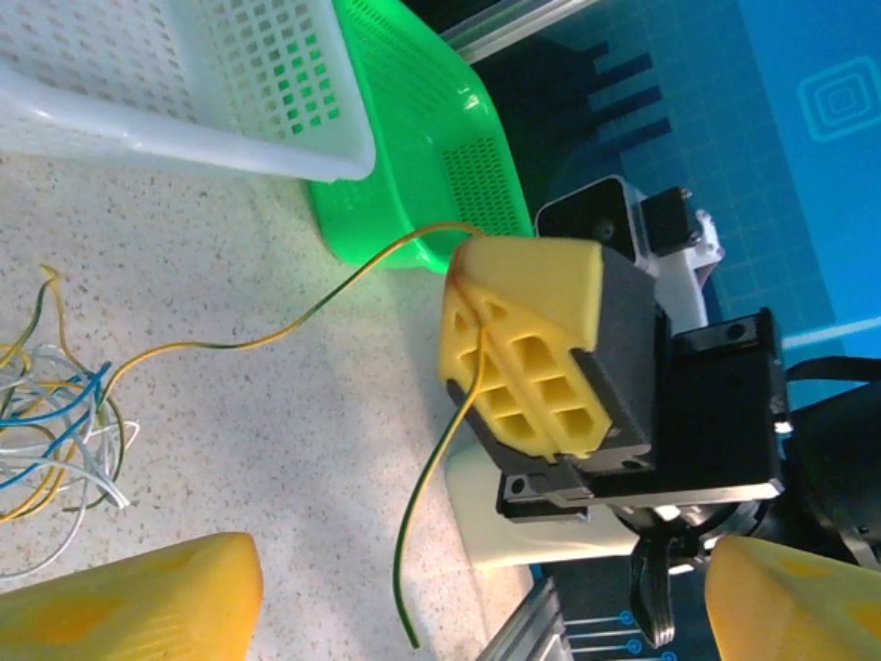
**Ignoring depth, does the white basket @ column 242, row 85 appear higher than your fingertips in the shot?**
Yes.

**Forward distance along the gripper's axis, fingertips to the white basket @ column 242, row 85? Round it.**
About 15 in, forward only.

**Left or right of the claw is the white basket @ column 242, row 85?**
I'm going with left.

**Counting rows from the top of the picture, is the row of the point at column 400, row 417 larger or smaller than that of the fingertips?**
The row number is smaller for the point at column 400, row 417.

